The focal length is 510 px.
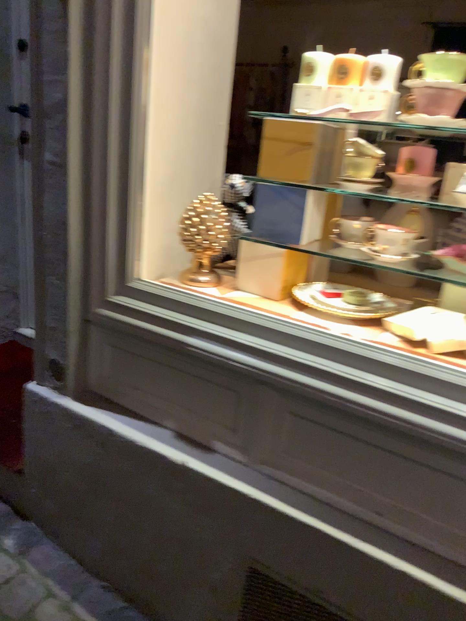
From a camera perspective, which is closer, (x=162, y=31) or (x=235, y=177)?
(x=162, y=31)

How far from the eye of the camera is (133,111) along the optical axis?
3.89 ft

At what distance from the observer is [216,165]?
1.62m

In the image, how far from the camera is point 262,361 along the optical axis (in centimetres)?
109

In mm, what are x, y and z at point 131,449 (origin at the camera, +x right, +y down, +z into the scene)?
(-246, 353, 1253)

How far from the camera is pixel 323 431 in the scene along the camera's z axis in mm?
1070

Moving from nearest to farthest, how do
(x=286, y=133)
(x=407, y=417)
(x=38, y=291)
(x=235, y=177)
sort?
(x=407, y=417) → (x=286, y=133) → (x=38, y=291) → (x=235, y=177)

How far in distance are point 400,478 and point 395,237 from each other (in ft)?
1.87

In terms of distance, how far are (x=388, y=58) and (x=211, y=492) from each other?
3.73ft

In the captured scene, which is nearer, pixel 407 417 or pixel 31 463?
pixel 407 417

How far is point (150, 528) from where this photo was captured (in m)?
1.28

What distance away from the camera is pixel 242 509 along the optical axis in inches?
43.7

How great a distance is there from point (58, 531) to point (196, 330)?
2.67ft

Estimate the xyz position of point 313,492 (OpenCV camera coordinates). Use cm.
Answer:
(17, 40, 109)

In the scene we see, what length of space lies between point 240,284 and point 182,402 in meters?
0.36

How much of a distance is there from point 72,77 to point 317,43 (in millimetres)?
3618

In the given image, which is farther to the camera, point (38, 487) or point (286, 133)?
point (38, 487)

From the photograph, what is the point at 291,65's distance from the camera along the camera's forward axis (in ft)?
14.4

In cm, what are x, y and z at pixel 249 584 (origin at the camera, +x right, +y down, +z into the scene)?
(4, 64, 116)

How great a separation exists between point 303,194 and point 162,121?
41cm

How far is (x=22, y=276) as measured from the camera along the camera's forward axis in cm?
222

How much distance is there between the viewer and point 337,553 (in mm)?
1008

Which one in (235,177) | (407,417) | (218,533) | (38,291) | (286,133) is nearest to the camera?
(407,417)
